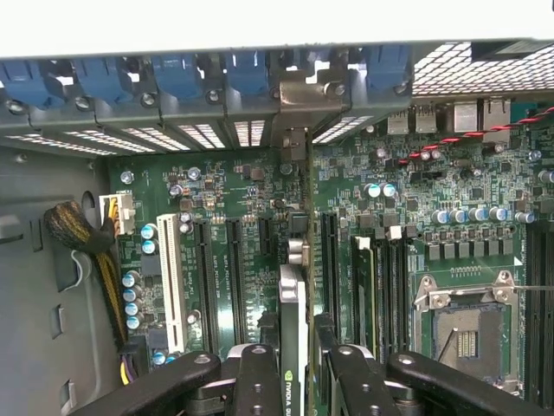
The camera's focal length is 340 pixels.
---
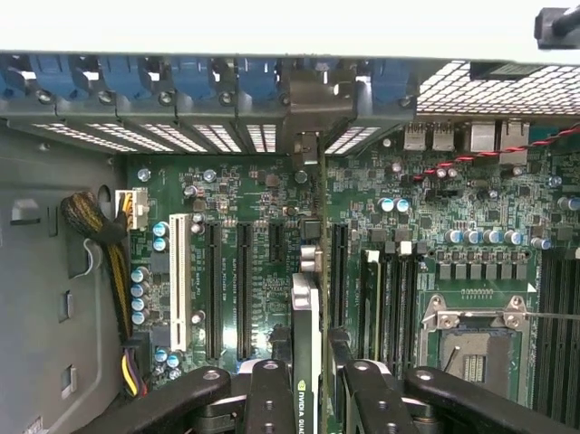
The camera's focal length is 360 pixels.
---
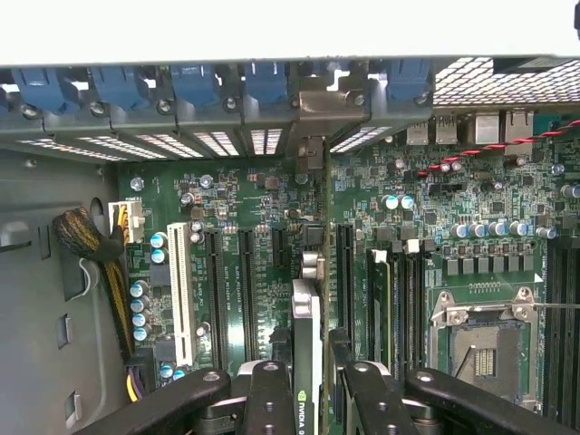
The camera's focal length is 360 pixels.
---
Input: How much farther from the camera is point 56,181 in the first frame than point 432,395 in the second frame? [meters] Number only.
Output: 0.076
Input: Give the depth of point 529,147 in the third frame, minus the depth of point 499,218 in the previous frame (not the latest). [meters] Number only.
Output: -0.035
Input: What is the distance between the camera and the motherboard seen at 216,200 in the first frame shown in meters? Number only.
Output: 0.221
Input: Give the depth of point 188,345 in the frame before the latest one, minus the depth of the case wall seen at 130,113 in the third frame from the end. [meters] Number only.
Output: 0.127
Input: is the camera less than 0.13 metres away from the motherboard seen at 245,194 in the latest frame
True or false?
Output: false
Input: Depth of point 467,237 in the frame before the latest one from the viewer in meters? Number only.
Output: 0.236
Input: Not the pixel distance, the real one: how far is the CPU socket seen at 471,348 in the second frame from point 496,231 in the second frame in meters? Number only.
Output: 0.082
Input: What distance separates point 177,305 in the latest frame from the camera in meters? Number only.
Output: 0.214
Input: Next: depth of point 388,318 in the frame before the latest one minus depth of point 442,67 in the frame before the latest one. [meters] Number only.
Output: 0.107
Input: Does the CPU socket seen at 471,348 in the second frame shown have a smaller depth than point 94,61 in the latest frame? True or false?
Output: false
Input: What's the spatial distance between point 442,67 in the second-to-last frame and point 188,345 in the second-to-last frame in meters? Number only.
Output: 0.214
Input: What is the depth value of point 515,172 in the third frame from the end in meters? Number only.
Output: 0.233
